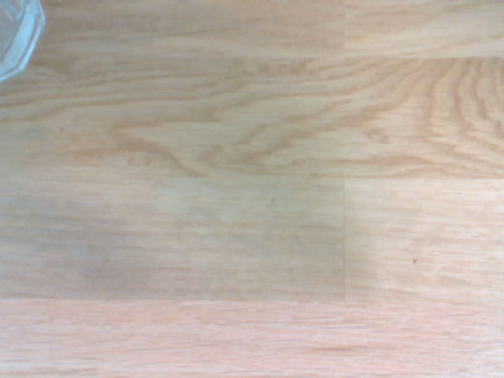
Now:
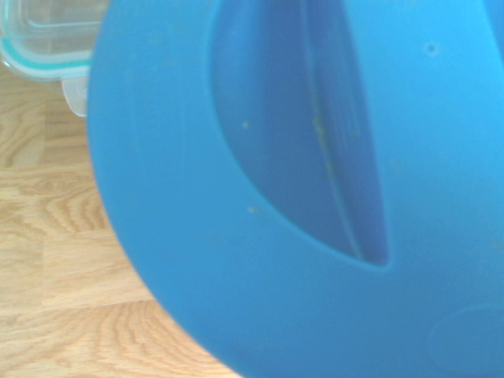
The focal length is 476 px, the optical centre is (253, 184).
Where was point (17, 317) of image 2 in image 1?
[307, 63]
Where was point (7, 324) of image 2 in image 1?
[292, 71]
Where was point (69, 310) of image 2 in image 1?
[386, 60]
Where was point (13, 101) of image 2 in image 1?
out of view
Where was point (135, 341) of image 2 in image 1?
[487, 116]
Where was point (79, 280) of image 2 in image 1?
[400, 16]
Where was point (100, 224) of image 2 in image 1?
out of view
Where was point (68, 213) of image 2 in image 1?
out of view
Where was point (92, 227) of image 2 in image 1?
out of view
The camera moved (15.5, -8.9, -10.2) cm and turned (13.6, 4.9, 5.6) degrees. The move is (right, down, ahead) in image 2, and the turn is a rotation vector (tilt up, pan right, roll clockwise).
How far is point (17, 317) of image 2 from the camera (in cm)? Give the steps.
In image 1: (307, 63)
Lens distortion: small
Corrected for the turn = (307, 63) rotated by (-13.6, -4.9, -5.6) degrees = (259, 176)
Shift in x = 259 - 17 = 242 px
Pixels from centre = 259 - 253 = 6 px
Depth = (focal length * move right - pixels from centre * move ahead) / shift = (476 * 15.5 - 6 * (-10.2)) / 242 = (7378 - (-61.2)) / 242 = 7439.2 / 242 = 30.7 cm
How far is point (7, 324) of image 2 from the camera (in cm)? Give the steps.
In image 1: (292, 71)
Lens distortion: small
Corrected for the turn = (292, 71) rotated by (-13.6, -4.9, -5.6) degrees = (245, 185)
Shift in x = 245 - 7 = 238 px
Pixels from centre = 245 - 253 = -8 px
Depth = (focal length * move right - pixels from centre * move ahead) / shift = (476 * 15.5 - (-8) * (-10.2)) / 238 = (7378 - 81.6) / 238 = 7296.4 / 238 = 30.7 cm
